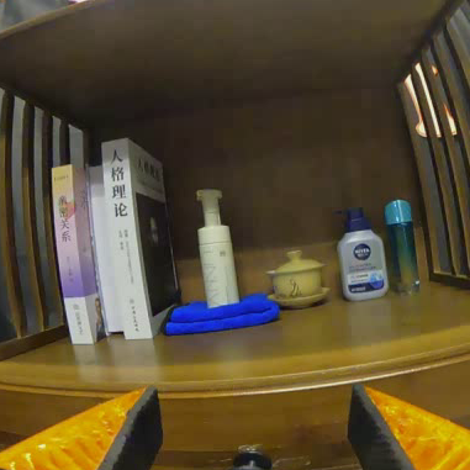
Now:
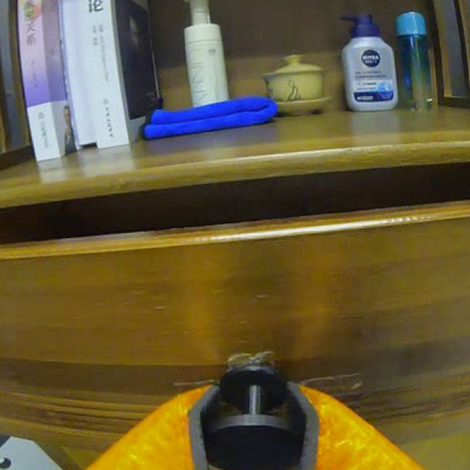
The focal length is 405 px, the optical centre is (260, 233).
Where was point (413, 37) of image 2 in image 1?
[400, 225]
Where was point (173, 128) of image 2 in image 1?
[190, 327]
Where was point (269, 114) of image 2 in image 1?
[273, 314]
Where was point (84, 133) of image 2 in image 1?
[113, 324]
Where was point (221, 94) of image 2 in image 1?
[231, 293]
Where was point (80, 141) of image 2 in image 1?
[109, 328]
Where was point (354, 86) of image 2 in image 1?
[349, 279]
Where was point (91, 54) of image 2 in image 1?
[119, 255]
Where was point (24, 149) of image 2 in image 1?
[60, 329]
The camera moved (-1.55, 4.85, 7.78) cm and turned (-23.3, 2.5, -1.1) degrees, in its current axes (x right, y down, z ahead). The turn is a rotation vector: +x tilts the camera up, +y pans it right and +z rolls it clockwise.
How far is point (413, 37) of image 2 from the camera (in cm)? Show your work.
In image 1: (400, 225)
Lens distortion: too large to triangulate
Depth: about 40.1 cm
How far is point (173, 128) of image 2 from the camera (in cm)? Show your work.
In image 1: (190, 327)
Lens distortion: too large to triangulate
Depth: about 36.5 cm
